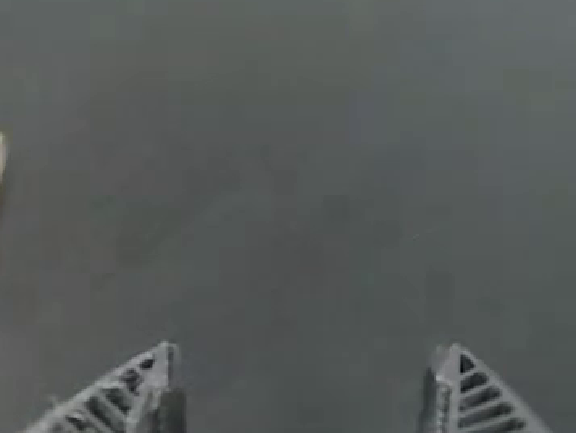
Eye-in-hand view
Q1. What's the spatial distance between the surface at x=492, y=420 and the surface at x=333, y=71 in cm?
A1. 17.7

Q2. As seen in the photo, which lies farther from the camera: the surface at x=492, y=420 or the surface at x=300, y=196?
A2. surface at x=300, y=196

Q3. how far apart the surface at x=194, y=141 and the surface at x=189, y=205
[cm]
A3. 2.6

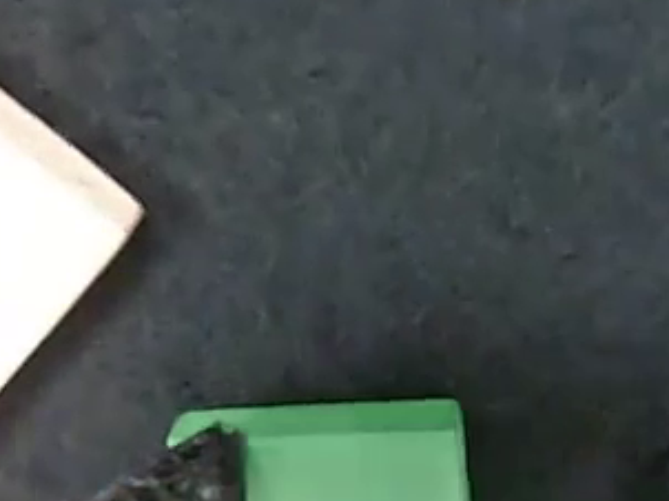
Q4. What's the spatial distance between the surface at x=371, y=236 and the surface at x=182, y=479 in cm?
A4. 3.5

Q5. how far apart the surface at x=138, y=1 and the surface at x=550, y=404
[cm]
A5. 6.7

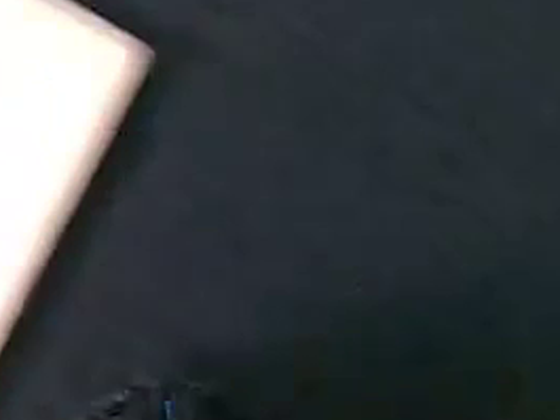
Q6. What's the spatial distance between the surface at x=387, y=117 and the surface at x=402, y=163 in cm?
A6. 0.6

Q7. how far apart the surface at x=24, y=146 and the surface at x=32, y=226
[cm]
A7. 1.0

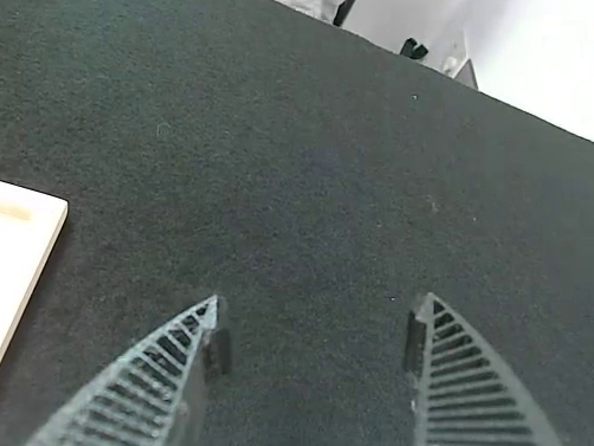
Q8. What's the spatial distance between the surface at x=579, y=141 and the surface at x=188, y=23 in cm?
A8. 28.6

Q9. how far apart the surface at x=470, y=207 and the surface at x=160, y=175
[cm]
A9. 17.2

